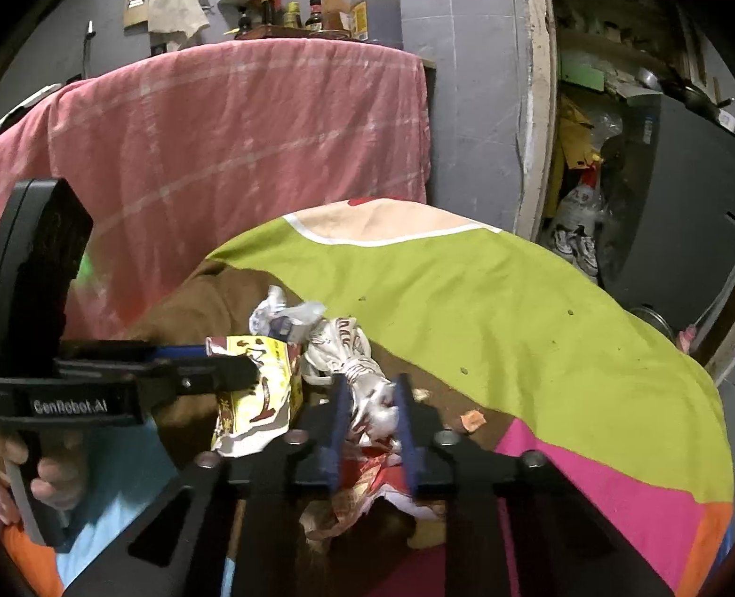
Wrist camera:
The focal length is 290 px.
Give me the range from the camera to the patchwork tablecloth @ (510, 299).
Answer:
approx. 20.2 centimetres
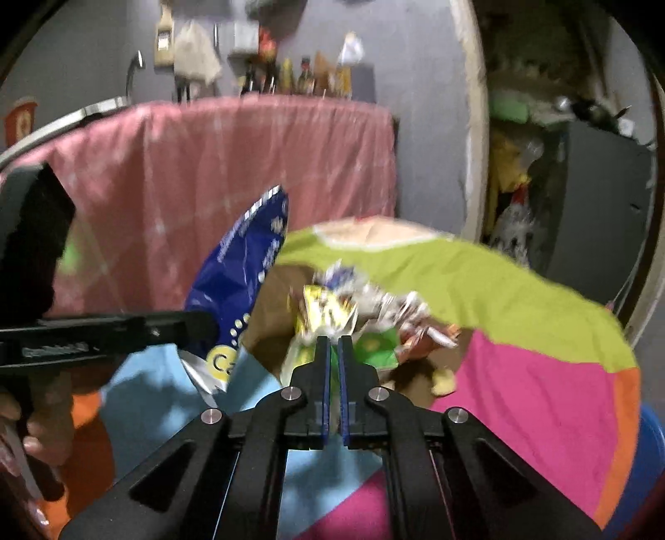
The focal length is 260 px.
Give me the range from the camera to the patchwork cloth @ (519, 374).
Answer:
approx. 15.0 centimetres
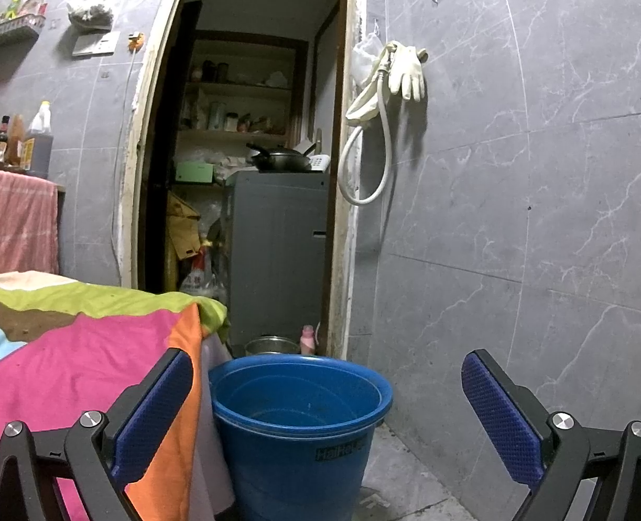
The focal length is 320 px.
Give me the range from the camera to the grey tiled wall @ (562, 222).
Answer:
approx. 43.4 centimetres
